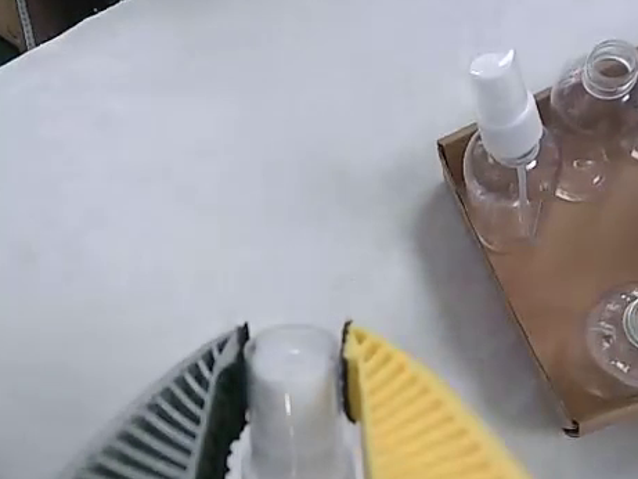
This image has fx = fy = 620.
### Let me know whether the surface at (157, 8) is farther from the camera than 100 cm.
no

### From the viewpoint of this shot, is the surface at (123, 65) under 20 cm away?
no

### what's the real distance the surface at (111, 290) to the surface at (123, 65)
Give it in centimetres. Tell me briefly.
Approximately 16.2 cm.

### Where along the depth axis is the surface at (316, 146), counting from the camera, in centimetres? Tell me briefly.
39.3 cm.

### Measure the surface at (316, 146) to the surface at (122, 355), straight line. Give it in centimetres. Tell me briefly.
Looks like 17.5 cm.

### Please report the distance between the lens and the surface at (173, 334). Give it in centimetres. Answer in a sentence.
Its depth is about 37.6 cm.

